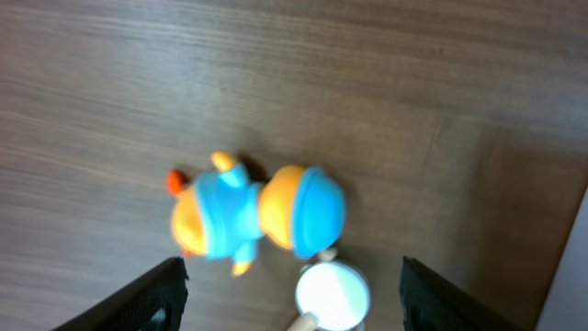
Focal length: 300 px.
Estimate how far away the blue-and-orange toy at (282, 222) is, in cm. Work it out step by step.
Physical size: about 9.8 cm
Opposite edges: (175, 205), (341, 232)
Size in pixels = sqrt((341 - 175)^2 + (232 - 205)^2) = 168 px
Distance from the camera = focal length * physical size / size in pixels = 300 * 9.8 / 168 = 17.5 cm
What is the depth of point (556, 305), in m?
0.213
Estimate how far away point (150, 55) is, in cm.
19.4
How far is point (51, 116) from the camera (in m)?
0.205
